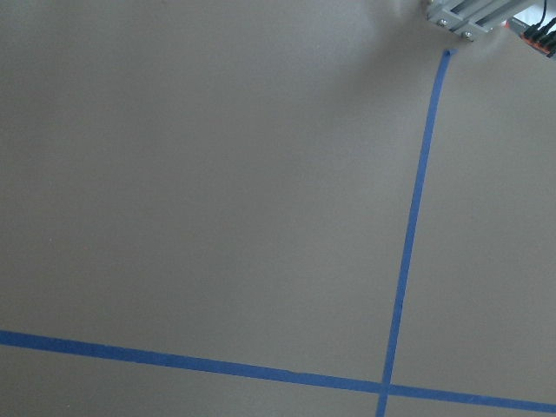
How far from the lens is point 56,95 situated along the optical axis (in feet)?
1.000

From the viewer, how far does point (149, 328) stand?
320 mm

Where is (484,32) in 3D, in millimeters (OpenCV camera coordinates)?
(214, -185, 418)

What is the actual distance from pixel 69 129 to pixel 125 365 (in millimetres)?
186

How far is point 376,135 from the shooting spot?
39.6 cm

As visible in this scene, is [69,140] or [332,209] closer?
[69,140]

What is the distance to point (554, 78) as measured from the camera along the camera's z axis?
0.480 m

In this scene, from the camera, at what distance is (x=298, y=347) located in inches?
14.15

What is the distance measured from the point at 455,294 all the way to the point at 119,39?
0.395 meters

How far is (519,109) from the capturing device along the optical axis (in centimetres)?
45.9

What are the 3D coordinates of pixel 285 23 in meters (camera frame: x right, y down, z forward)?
(0.006, -0.171, 0.368)

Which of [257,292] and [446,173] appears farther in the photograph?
[446,173]

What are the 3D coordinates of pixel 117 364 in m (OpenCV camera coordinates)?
(-0.124, 0.118, 0.311)

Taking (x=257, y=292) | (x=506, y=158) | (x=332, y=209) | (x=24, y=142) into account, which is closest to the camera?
(x=24, y=142)

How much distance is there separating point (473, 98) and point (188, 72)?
303mm

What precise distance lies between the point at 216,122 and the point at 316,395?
258mm

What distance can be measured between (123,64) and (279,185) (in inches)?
6.31

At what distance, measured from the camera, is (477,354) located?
1.392ft

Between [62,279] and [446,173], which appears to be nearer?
[62,279]

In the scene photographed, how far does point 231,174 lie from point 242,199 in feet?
0.078

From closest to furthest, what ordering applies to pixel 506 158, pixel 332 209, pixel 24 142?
1. pixel 24 142
2. pixel 332 209
3. pixel 506 158

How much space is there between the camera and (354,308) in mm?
380

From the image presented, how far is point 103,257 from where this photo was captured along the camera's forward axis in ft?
1.020
